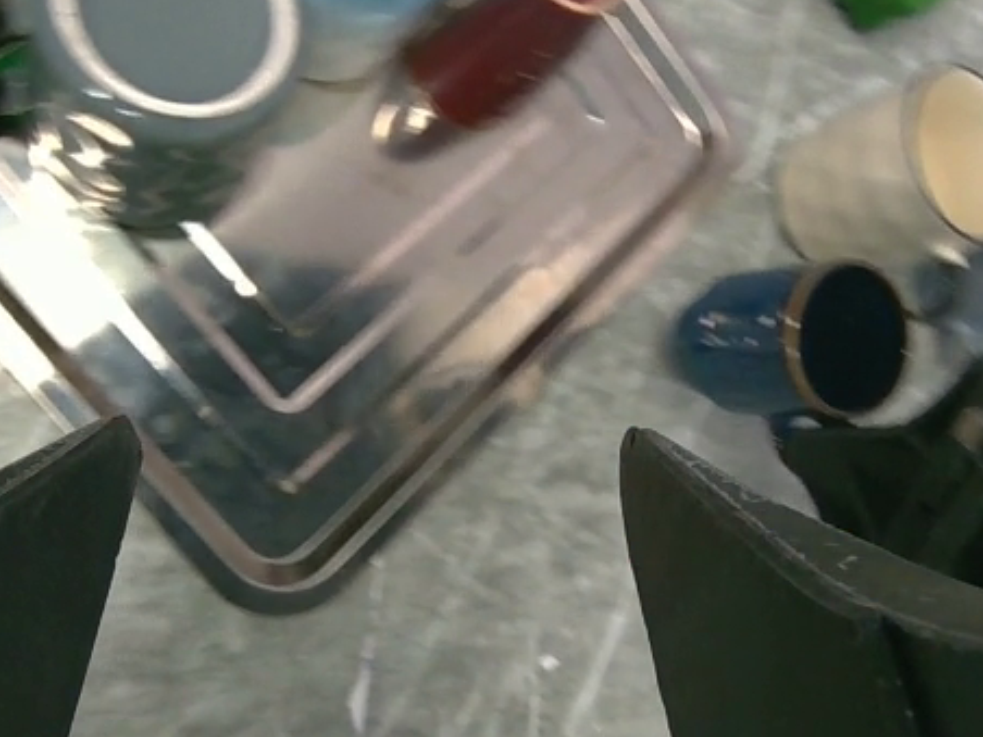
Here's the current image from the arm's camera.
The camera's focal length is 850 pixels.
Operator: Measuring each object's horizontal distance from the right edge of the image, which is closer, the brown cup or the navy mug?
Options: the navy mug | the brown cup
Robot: the navy mug
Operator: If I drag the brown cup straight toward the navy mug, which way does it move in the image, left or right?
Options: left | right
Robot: right
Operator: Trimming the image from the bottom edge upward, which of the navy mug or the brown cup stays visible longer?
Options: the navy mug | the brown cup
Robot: the brown cup
